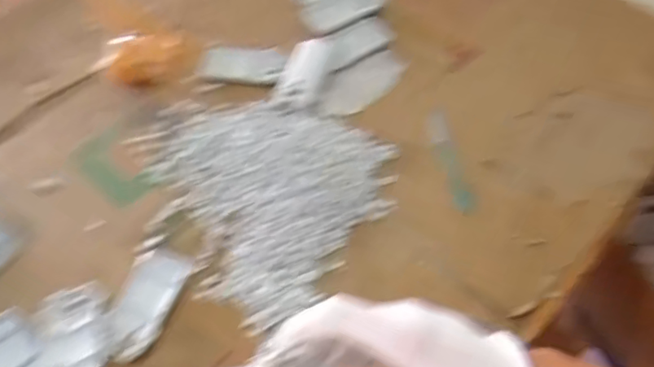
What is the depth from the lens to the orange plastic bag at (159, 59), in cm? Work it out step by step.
Opposite edges: (109, 64), (198, 55)
Physical size across the line of sight ≈ 10.2 cm
Size in the image = √((198 − 109)² + (64 − 55)²) = 89 px
Focal length ≈ 580 px
Distance from the camera = focal length × physical size ÷ size in the image = 580 × 10.2 ÷ 89 = 66.5 cm
